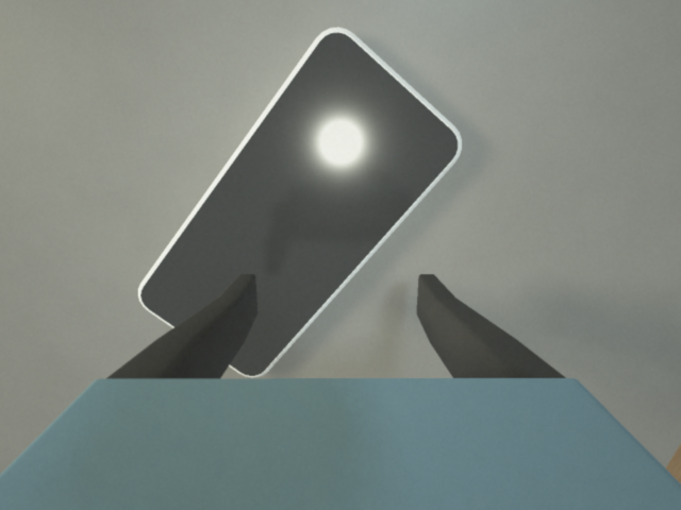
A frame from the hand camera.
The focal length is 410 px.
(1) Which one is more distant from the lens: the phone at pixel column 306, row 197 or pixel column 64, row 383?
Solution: Pixel column 64, row 383.
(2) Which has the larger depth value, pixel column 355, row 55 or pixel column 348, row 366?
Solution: Pixel column 348, row 366.
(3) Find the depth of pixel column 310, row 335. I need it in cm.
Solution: 20.6 cm.
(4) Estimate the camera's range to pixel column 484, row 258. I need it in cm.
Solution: 19.1 cm.
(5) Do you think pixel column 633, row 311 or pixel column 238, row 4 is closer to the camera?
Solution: Pixel column 238, row 4.
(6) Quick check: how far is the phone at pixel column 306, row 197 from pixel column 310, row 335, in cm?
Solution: 7.2 cm.
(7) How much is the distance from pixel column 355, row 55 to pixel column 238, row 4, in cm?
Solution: 5.1 cm.
